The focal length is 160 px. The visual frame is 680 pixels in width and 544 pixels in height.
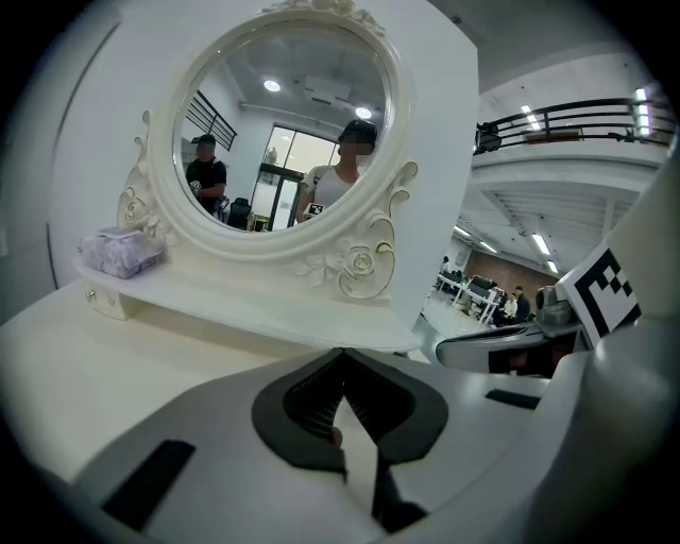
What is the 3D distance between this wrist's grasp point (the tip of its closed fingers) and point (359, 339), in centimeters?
13.6

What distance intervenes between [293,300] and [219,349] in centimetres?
16.0

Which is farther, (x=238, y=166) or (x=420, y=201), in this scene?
(x=238, y=166)

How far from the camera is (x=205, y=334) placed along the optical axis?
0.765 feet

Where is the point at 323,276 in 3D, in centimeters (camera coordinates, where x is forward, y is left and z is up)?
(31.3, 3.5, -1.2)

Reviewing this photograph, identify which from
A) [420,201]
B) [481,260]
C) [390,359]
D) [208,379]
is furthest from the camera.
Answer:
[481,260]

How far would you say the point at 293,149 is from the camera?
3482mm

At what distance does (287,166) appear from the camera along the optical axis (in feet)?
11.768

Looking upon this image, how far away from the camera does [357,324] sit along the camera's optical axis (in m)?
0.274

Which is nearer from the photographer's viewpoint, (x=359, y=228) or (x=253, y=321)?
(x=253, y=321)

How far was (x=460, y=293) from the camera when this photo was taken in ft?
13.738

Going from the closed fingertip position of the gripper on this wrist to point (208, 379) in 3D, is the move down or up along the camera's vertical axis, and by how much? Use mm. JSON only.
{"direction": "down", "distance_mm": 102}

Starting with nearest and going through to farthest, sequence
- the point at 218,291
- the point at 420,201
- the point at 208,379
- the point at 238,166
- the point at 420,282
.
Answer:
the point at 208,379, the point at 218,291, the point at 420,201, the point at 420,282, the point at 238,166

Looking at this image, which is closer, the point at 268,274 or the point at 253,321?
the point at 253,321

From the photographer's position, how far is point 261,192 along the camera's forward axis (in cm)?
362.7

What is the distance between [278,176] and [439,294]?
563.5cm

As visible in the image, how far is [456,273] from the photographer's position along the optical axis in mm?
4119

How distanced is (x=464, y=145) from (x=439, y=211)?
0.763 feet

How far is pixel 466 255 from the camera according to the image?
13.253 ft

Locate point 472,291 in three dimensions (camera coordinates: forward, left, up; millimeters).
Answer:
(3782, -3683, -589)

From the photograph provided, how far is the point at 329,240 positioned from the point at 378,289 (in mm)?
149

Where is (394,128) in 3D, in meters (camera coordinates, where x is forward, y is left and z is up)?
(0.238, -0.101, 0.273)

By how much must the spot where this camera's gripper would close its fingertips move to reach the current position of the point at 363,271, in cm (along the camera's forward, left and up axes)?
(19.3, -3.5, 5.2)

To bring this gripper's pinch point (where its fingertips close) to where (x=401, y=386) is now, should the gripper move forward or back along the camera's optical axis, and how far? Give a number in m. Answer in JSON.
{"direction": "back", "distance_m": 0.053}

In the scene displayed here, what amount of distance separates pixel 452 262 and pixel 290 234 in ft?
16.369

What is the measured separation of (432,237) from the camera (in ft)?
1.238

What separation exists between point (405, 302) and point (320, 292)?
0.797 ft
